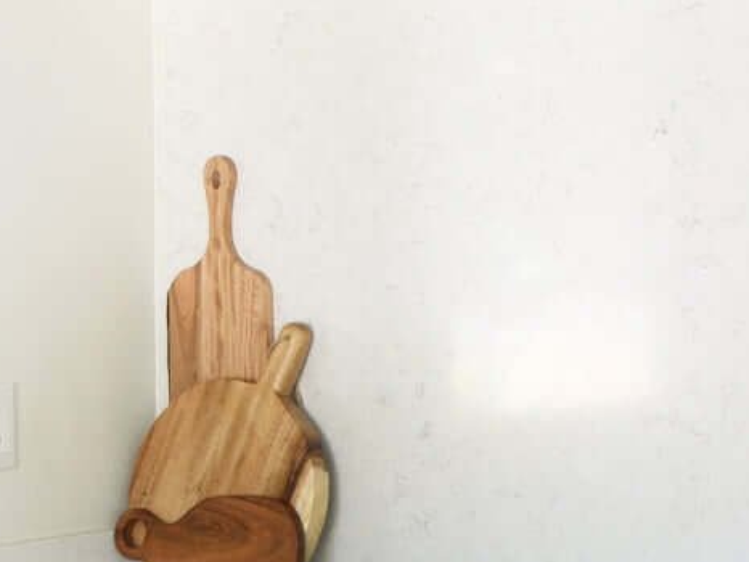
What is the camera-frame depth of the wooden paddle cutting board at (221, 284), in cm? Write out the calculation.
Edge pixels: (217, 156), (222, 379)
Actual span across the line of sight ≈ 30.5 cm
Span in the image = √((222 − 217)² + (379 − 156)²) = 223 px
Focal length ≈ 2450 px
Depth = focal length × actual span / span in the image = 2450 × 30.5 / 223 = 335.1 cm
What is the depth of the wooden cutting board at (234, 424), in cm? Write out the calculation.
Edge pixels: (285, 326), (285, 501)
Actual span across the line of sight ≈ 23.6 cm
Span in the image = 501 − 326 = 175 px
Depth = focal length × actual span / span in the image = 2450 × 23.6 / 175 = 330.4 cm
